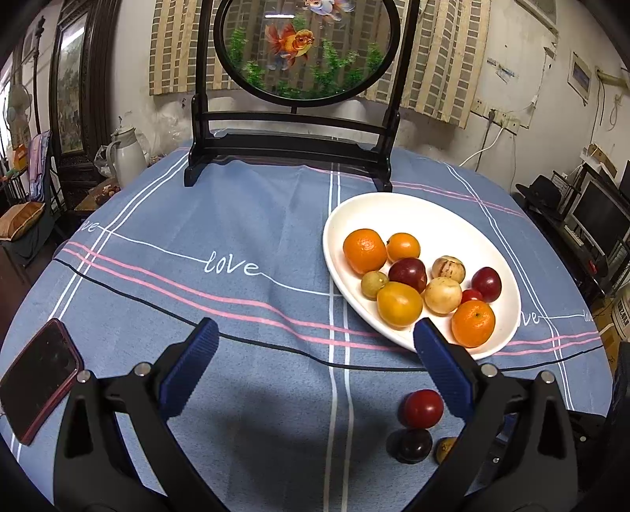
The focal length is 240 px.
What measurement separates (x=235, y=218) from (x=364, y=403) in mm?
252

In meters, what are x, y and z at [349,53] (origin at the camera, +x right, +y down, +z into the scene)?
(0.056, -0.313, 0.289)

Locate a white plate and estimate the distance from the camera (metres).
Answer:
(453,220), 0.319 metres

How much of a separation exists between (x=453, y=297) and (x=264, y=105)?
41.50 inches

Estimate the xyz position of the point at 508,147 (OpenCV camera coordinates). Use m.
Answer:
(1.008, -0.530, 0.873)

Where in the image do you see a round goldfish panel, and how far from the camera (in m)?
(301, 59), 0.299 m

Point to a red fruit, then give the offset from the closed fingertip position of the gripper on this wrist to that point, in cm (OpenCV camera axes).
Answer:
[422,407], offset (7.8, 7.9, 0.4)

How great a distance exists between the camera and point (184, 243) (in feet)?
0.828

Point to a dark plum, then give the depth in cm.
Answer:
(413, 445), 11.2 cm

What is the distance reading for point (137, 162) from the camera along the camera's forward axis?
2.206 feet

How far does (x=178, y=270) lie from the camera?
8.75 inches

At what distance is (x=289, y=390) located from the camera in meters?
0.157

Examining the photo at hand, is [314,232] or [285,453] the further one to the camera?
[314,232]

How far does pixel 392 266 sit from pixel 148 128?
138.7 cm

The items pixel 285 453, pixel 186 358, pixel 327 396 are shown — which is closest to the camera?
pixel 186 358

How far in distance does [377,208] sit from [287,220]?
0.403ft

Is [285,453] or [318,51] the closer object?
[285,453]

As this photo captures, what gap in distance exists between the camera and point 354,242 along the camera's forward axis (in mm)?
225

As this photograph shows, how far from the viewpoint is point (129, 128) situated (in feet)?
1.974

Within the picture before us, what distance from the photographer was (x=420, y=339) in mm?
101

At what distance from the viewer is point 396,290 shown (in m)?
0.189

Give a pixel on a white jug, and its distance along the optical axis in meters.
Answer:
(126, 153), 0.622 meters

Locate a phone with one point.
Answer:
[37, 378]
